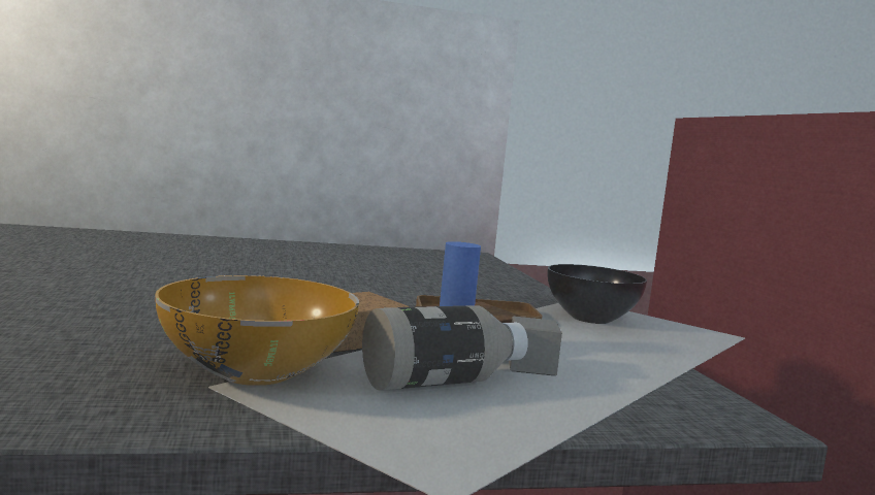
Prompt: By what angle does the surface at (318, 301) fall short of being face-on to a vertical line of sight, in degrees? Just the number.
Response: 73

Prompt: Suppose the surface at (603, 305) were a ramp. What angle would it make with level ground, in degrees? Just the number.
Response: 58

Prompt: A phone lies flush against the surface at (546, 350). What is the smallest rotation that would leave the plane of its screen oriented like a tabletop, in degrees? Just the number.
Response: 90

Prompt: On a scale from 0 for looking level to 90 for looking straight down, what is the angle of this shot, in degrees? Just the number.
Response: 8

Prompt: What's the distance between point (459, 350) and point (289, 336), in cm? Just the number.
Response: 13

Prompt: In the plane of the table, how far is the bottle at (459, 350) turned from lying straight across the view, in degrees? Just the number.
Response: 28

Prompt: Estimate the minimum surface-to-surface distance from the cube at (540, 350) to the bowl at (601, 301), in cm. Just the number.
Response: 15

